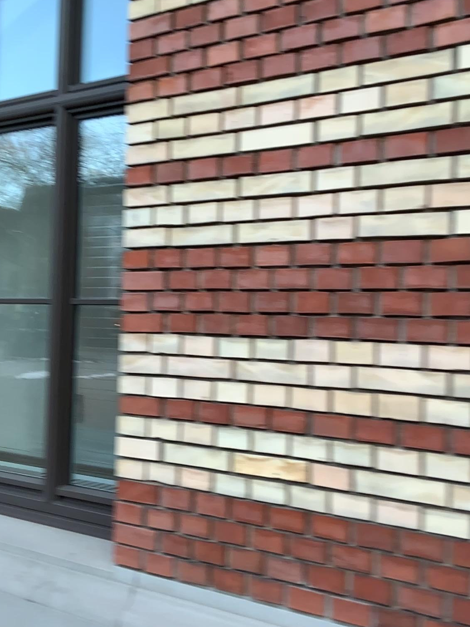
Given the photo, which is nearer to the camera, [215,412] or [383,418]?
[383,418]

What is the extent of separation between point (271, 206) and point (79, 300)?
1147 mm

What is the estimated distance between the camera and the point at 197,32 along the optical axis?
2100 millimetres

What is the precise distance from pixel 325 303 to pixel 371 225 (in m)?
0.25

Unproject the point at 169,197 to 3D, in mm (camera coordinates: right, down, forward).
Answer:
(-214, -377, 2144)

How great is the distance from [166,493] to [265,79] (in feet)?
4.35

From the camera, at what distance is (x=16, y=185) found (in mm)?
2786

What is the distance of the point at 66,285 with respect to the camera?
2.70 m

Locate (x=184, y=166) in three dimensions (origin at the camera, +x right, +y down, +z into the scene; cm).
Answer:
(-16, -47, 211)

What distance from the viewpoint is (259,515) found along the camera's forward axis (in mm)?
1951

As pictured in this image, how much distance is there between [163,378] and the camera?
84.3 inches

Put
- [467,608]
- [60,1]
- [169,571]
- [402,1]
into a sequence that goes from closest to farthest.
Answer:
[467,608] → [402,1] → [169,571] → [60,1]

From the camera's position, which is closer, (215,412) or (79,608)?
(215,412)

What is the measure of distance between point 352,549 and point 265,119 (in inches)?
49.5

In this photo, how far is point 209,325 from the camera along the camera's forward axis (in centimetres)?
205

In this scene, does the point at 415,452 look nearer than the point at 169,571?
Yes

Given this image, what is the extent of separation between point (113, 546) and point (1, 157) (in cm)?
168

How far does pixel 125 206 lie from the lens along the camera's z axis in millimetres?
2222

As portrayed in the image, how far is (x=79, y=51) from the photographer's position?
111 inches

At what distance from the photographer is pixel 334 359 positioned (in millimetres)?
1836

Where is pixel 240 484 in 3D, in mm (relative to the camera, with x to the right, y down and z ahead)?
(18, 509, 1982)

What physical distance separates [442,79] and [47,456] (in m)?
2.03

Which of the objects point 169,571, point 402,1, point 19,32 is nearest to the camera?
point 402,1
